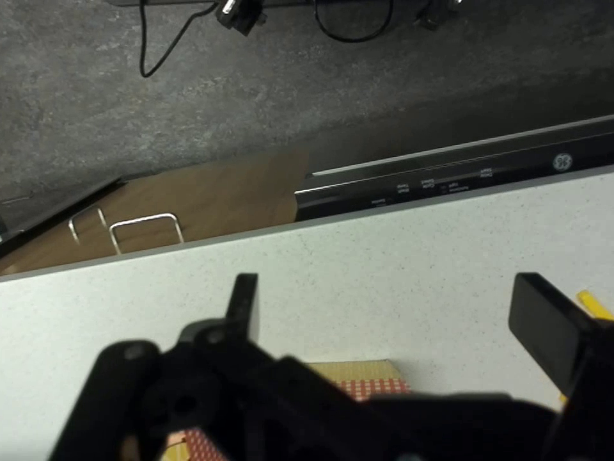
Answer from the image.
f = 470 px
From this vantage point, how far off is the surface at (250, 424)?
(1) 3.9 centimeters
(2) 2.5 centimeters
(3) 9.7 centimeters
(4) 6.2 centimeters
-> 3
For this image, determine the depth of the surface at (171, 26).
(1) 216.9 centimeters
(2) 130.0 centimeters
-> 2
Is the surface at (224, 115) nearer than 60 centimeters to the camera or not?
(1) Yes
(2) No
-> 2
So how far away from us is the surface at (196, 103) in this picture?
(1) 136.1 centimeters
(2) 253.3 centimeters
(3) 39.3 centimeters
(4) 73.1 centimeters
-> 1
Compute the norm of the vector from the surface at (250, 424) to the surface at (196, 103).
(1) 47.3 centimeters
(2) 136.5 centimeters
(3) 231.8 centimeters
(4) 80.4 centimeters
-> 2
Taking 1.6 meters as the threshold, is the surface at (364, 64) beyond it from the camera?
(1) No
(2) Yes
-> 1
